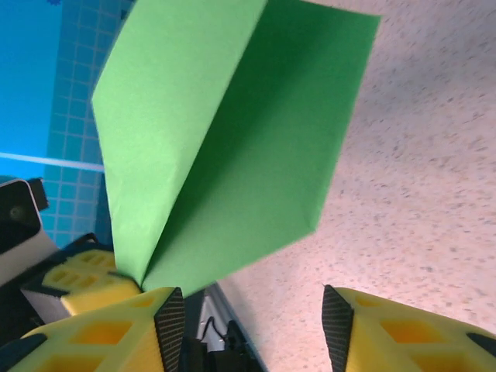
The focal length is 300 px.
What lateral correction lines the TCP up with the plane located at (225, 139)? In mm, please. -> 12 to the left
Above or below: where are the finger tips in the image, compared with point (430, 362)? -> above
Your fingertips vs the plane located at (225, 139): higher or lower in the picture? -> lower
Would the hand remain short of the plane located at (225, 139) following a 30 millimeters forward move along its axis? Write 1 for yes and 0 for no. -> 1
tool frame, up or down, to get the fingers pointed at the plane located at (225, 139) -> up
